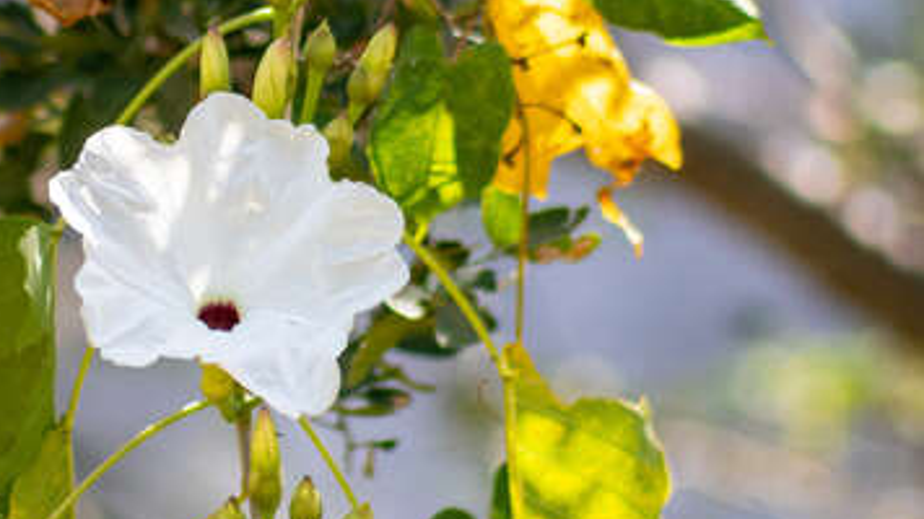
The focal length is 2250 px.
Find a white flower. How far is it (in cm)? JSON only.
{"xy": [229, 250], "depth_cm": 43.7}
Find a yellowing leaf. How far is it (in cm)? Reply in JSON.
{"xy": [561, 60], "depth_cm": 50.1}
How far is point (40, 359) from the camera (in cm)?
45.9
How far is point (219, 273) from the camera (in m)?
0.435
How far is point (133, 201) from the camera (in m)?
0.433
